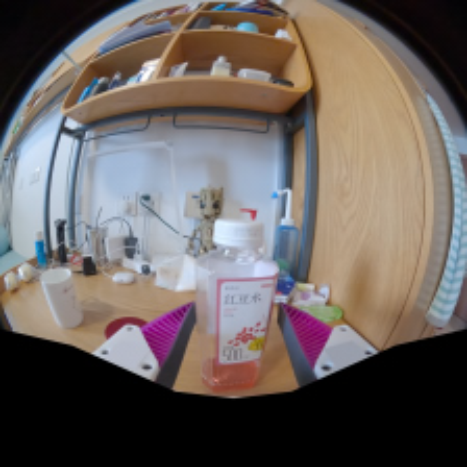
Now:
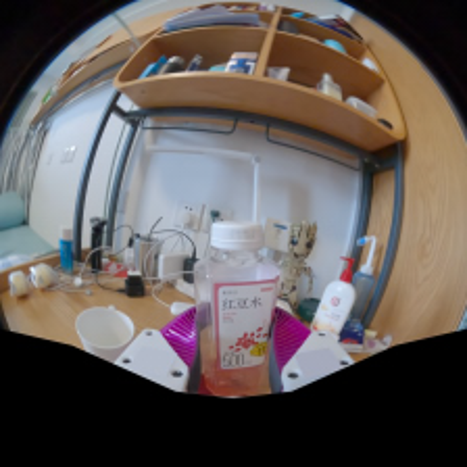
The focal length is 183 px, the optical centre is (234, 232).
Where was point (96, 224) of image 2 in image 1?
[59, 223]
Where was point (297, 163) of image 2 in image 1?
[212, 140]
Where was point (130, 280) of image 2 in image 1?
[84, 261]
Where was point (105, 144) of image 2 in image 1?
[61, 160]
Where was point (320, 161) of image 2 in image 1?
[234, 134]
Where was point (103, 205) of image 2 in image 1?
[63, 209]
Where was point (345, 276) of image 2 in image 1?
hidden
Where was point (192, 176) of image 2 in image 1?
[126, 170]
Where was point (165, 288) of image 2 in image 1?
[115, 267]
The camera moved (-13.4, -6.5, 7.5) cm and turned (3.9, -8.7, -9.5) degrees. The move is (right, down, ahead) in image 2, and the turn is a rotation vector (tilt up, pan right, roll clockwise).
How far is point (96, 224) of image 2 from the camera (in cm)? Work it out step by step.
Match in image 1: (59, 223)
Lens distortion: too large to triangulate
Depth ≈ 36.8 cm
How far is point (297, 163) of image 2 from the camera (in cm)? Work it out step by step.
Match in image 1: (212, 140)
Lens distortion: too large to triangulate
Depth ≈ 51.7 cm
